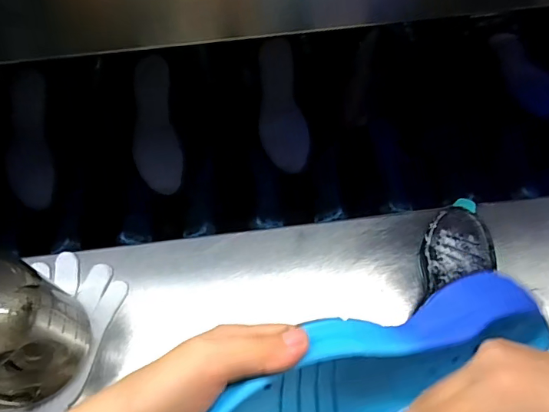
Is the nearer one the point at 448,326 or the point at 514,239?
the point at 448,326

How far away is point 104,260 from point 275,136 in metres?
0.301

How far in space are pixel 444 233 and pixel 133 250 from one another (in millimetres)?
394

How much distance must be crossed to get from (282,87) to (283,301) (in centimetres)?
33.8

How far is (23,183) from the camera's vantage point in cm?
67.9

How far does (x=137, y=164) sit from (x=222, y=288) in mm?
247

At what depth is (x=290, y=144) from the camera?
2.225ft

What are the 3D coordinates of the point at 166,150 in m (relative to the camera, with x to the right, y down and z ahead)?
(-0.162, -0.083, 0.667)

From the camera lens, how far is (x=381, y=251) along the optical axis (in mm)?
556

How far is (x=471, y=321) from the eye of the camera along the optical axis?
26.4 cm

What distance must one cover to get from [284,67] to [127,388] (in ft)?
1.915

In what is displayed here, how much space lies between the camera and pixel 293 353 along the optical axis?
21.3cm

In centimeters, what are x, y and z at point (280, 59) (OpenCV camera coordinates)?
(1.0, -23.0, 69.2)

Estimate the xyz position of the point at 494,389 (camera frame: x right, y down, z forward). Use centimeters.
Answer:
(9.3, 7.8, 18.9)

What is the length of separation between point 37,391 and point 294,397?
1.142 feet

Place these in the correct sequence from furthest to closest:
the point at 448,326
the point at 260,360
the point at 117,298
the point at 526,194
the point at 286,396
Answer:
the point at 526,194, the point at 117,298, the point at 448,326, the point at 286,396, the point at 260,360

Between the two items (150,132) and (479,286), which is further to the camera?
(150,132)

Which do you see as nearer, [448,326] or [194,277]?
[448,326]

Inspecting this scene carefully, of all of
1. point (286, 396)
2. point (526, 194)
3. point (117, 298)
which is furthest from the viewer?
point (526, 194)

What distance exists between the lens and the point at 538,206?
22.48 inches

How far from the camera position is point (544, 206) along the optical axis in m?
0.573

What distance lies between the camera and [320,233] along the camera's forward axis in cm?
58.0

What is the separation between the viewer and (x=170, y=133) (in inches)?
26.31
